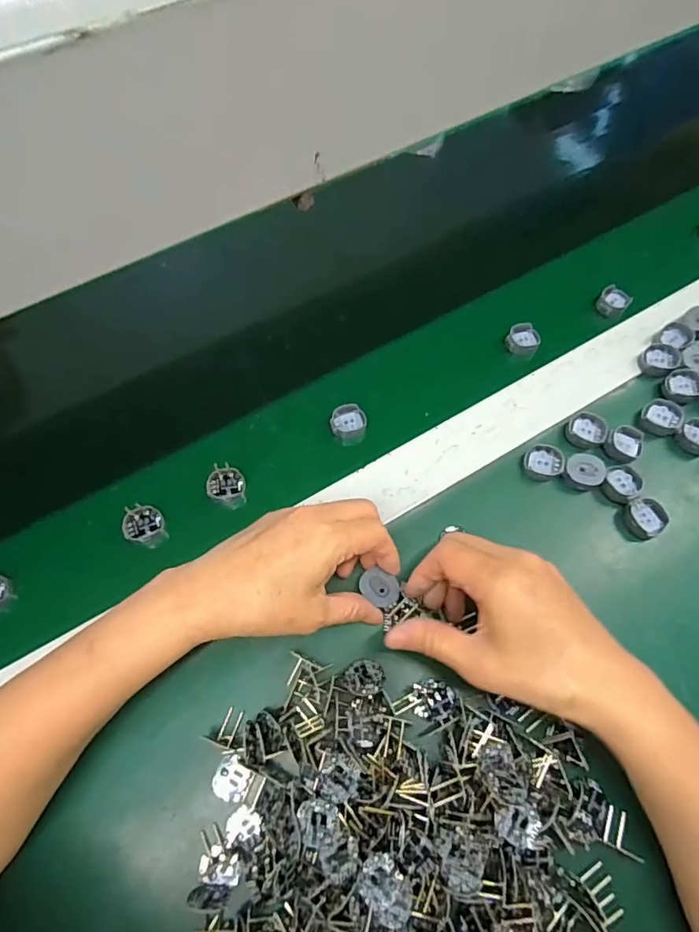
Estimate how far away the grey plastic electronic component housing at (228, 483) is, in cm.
39.9
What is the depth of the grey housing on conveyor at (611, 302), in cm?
47.0
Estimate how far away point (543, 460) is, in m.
0.390
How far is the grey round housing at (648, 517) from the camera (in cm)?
37.7
